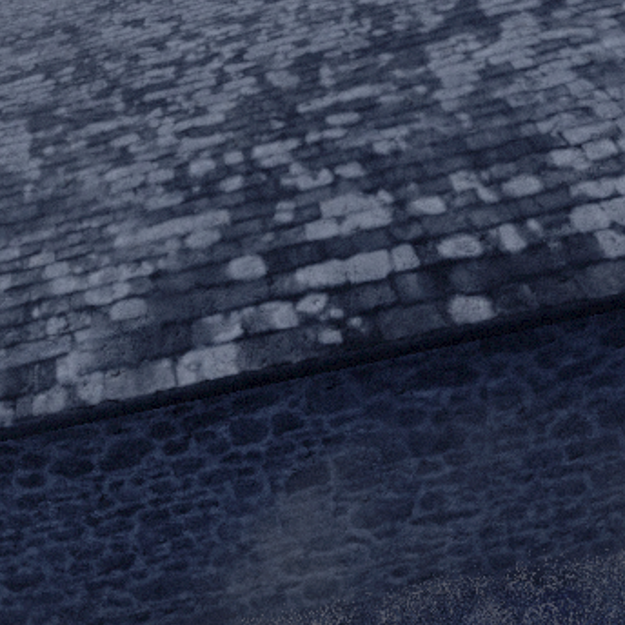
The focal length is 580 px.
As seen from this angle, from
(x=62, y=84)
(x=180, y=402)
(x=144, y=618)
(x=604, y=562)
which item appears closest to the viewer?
(x=180, y=402)

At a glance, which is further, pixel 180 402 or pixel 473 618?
pixel 473 618

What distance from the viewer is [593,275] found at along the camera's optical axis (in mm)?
5261

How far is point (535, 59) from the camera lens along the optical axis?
269 inches

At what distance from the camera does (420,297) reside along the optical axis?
16.9 feet

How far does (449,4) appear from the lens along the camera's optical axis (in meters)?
7.57

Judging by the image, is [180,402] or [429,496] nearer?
[180,402]

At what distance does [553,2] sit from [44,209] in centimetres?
633

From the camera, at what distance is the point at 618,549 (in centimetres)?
600

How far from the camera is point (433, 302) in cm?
513

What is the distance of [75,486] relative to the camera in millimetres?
4921

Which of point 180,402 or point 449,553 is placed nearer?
point 180,402

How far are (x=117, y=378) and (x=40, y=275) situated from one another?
5.02ft

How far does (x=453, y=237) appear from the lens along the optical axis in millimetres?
5520

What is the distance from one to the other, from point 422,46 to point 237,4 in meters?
2.70

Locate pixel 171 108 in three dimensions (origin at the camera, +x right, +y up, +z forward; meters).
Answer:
(-1.71, 2.42, 6.78)

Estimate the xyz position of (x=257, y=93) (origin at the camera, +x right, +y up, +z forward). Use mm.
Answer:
(-696, 2546, 6824)

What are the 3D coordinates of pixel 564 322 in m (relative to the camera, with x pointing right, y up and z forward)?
(2.08, -0.10, 5.39)

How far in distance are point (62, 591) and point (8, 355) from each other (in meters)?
2.31

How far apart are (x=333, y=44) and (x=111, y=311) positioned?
440 cm

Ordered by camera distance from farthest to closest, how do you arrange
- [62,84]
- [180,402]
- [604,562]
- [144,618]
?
[62,84] → [604,562] → [144,618] → [180,402]

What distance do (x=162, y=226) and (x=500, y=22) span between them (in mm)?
4667

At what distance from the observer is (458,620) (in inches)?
212
